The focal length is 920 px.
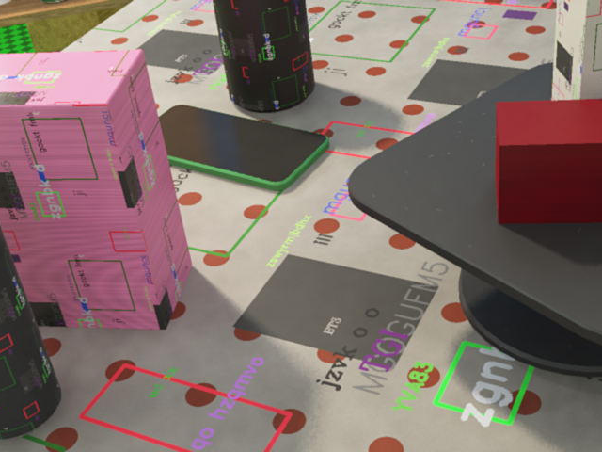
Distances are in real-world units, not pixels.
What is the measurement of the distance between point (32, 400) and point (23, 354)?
0.031 metres

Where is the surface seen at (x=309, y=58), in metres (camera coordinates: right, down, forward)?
(0.008, -0.143, 0.790)

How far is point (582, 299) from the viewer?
0.430 m

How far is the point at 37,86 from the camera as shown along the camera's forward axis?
1.687ft

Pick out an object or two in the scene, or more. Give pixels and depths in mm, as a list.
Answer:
- box [74,183]: 523 mm
- phone [239,147]: 738 mm

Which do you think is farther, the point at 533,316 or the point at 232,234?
the point at 232,234

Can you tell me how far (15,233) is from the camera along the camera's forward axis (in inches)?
21.75

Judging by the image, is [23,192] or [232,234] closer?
[23,192]

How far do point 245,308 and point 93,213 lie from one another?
0.118 metres

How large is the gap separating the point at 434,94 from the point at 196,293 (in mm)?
301

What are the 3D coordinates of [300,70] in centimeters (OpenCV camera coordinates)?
(0.0, -13.1, 77.9)

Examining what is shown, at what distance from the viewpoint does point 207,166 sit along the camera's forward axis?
721 millimetres

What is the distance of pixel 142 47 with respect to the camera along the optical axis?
0.936 meters

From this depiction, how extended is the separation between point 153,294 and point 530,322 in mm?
226

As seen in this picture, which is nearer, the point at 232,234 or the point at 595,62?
the point at 595,62

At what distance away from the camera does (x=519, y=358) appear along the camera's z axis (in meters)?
0.522

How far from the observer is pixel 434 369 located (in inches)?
20.80

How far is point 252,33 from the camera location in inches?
29.40
